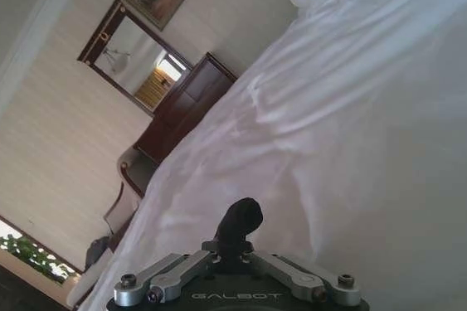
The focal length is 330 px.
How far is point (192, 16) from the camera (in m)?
3.206
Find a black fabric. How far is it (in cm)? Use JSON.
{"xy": [99, 245], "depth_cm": 367.1}
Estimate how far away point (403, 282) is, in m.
0.151
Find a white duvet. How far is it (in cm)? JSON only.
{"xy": [347, 130], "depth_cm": 29.5}
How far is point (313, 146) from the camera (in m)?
0.351
